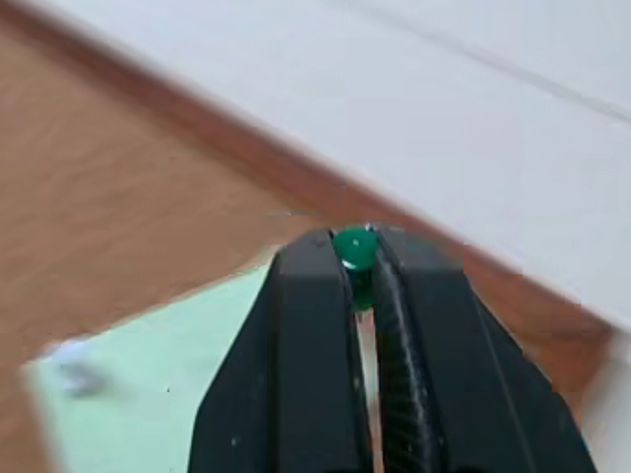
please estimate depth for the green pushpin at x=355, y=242 Looking through the camera, the green pushpin at x=355, y=242 is about 97 mm away.
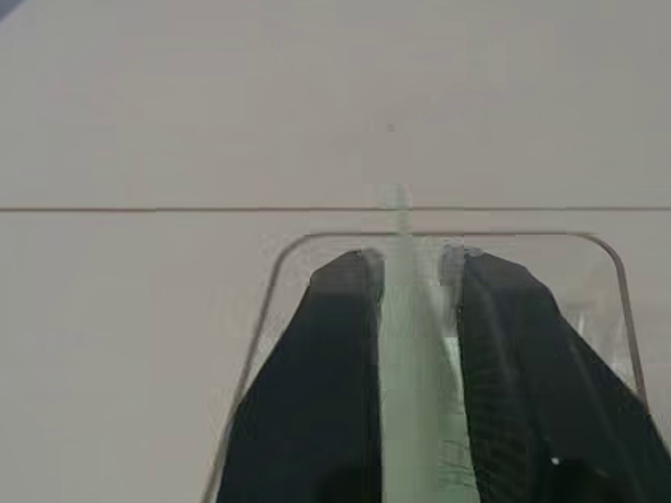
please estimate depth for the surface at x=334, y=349 Looking through the camera, the surface at x=334, y=349 is about 69 mm away.
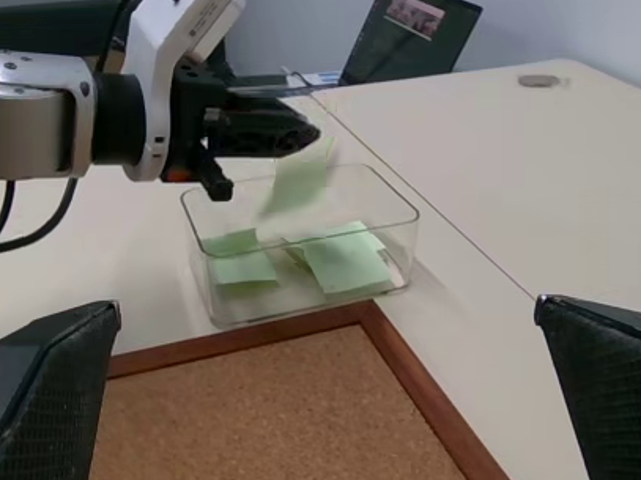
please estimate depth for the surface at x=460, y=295 Looking through the camera, the surface at x=460, y=295 is about 429 mm away.
